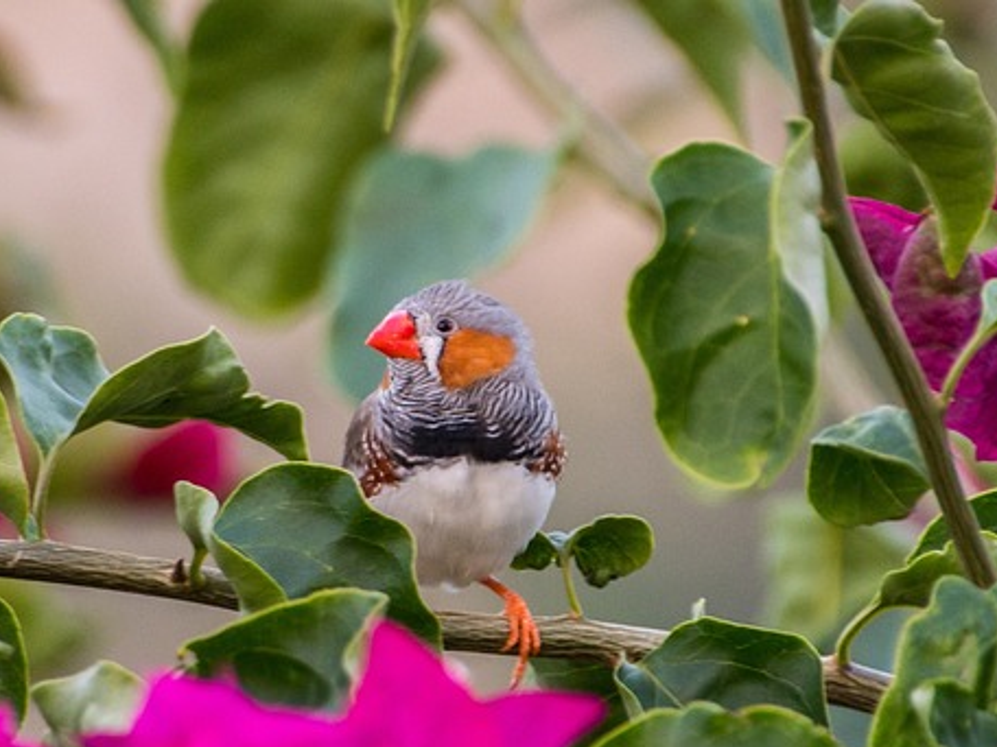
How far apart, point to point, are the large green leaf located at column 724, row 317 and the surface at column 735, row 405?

My estimate is 1.6 centimetres.

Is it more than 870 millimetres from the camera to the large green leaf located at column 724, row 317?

No.

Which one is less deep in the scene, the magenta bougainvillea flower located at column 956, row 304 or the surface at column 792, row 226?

The surface at column 792, row 226 is nearer the lens.

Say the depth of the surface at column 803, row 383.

Maybe 54.3 centimetres.

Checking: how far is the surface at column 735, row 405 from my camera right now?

Close to 55.2 centimetres.

